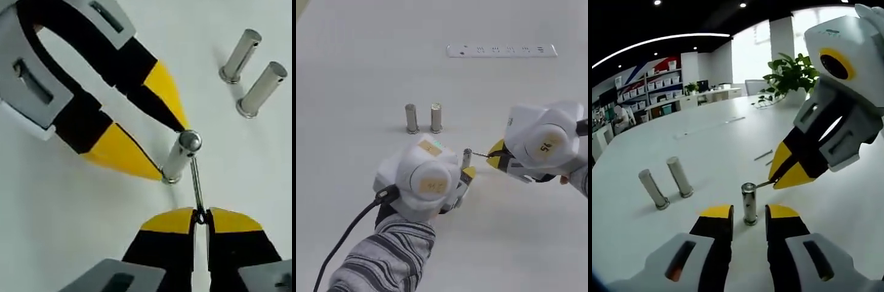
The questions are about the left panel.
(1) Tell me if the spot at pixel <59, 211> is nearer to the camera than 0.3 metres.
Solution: Yes.
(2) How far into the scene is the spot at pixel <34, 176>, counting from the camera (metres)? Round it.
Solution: About 0.16 metres.
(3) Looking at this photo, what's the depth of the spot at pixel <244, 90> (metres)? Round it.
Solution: About 0.22 metres.
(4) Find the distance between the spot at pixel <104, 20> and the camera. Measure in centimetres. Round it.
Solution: About 11 centimetres.
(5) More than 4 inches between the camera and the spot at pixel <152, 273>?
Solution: No.
